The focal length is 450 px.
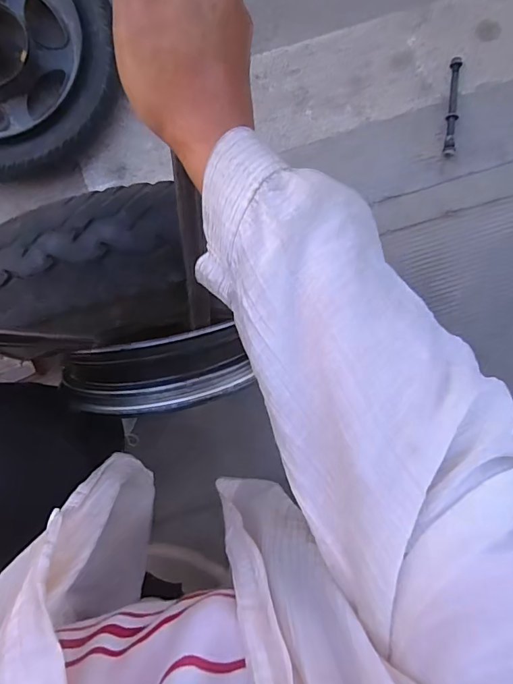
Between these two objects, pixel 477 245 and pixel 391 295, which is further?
pixel 477 245

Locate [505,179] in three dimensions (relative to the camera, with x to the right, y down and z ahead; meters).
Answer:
(0.391, -0.255, 0.706)

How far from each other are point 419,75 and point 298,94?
0.191m

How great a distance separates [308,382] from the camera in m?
0.211

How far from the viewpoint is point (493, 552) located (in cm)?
17.3

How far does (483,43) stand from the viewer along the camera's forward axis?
2.281 ft

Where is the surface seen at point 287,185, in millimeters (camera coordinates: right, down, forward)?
(15, -76, 218)

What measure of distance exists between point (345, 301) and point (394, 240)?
1.827 ft

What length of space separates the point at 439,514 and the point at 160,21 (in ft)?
0.825

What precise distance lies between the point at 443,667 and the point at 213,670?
0.092 meters

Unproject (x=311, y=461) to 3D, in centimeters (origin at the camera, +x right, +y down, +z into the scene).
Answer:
(2.6, 5.6, 21.2)

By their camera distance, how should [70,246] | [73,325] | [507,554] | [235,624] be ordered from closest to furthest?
1. [507,554]
2. [235,624]
3. [70,246]
4. [73,325]

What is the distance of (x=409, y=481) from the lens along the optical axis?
0.591 feet

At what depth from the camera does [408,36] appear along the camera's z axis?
693 mm

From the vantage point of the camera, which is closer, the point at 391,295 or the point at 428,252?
the point at 391,295

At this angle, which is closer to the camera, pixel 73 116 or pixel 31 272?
pixel 31 272

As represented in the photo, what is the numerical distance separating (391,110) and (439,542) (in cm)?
69.7

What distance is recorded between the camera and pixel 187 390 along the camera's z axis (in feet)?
1.374

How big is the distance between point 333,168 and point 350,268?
1.849 feet

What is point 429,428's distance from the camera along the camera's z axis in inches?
7.36

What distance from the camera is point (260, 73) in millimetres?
691

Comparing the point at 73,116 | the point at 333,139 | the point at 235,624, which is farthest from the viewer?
the point at 333,139

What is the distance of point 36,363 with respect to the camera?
0.673 meters
